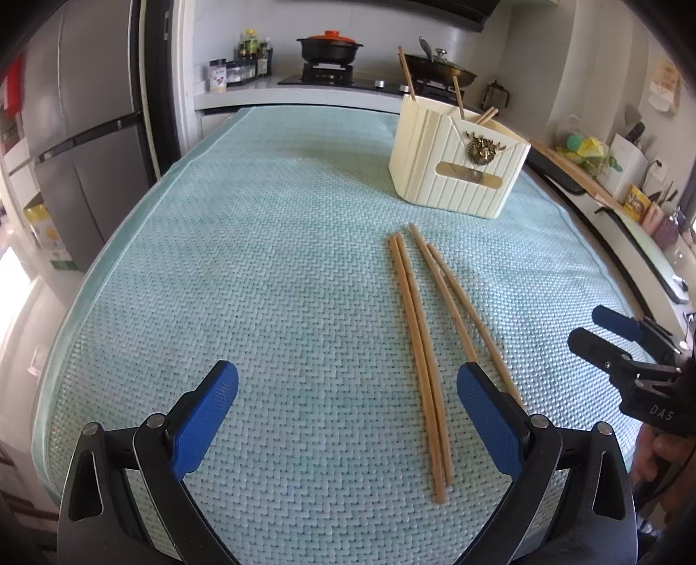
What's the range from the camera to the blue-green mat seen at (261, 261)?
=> Close to 9.1 in.
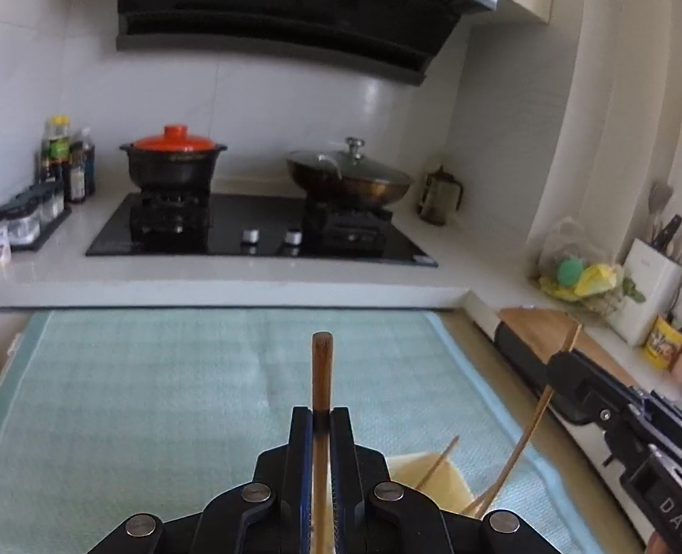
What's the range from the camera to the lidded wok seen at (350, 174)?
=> Close to 30.7 in.
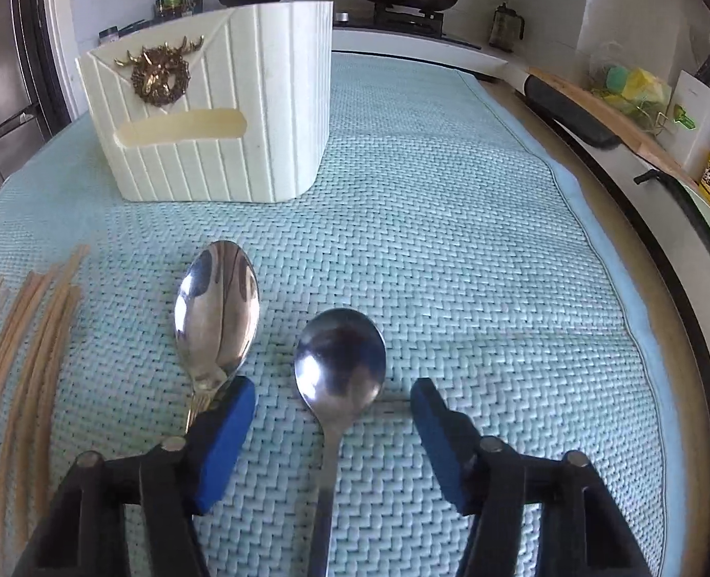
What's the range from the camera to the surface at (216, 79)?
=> Close to 4.8 in.
